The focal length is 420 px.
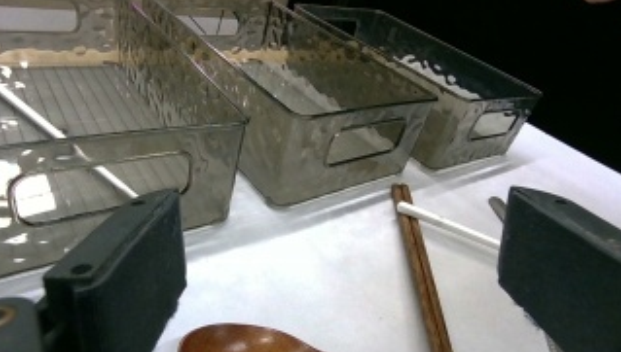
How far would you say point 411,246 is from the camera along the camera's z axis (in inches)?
11.56

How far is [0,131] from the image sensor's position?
297mm

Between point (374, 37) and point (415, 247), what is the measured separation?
0.41 m

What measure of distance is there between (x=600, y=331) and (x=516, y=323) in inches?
8.50

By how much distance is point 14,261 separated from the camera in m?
0.20

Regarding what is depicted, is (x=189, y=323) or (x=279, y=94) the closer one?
(x=189, y=323)

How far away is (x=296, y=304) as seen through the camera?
0.781 feet

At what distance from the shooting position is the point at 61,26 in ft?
1.26

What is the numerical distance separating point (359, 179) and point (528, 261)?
254mm

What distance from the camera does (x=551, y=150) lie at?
52.8 centimetres

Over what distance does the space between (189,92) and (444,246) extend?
0.717 ft

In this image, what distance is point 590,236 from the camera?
80 mm

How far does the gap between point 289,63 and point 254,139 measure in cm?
24.6

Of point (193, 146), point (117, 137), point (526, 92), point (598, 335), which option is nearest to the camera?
point (598, 335)

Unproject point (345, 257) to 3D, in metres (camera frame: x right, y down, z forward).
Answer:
(0.023, 0.054, 0.280)

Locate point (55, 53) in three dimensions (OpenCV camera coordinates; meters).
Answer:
(-0.238, -0.115, 0.392)

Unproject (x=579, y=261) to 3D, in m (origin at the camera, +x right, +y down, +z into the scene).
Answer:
(0.052, 0.017, 0.081)

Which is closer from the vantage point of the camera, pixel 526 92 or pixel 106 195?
pixel 106 195

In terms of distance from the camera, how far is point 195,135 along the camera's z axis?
0.726ft

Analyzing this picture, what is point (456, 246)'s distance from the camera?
12.66 inches

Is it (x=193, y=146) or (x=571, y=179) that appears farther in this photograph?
(x=571, y=179)

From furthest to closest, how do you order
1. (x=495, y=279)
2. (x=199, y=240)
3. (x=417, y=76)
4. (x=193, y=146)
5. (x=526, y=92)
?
(x=526, y=92), (x=417, y=76), (x=495, y=279), (x=199, y=240), (x=193, y=146)

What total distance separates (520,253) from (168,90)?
0.977 feet
